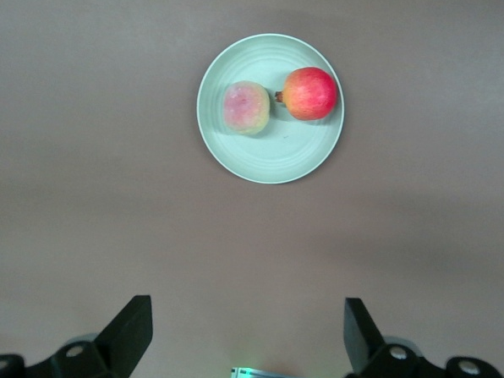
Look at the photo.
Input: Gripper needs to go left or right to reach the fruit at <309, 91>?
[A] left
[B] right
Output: B
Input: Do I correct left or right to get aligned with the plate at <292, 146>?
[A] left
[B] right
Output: B
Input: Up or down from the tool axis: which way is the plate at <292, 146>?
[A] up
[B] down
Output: A
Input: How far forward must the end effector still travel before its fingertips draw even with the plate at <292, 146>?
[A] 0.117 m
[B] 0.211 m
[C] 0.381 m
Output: C
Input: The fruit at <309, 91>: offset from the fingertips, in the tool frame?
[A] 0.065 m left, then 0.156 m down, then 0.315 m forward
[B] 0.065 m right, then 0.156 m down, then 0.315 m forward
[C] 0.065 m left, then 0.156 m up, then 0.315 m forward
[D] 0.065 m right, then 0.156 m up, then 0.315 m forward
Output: D
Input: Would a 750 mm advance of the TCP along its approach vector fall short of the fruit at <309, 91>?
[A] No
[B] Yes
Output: A
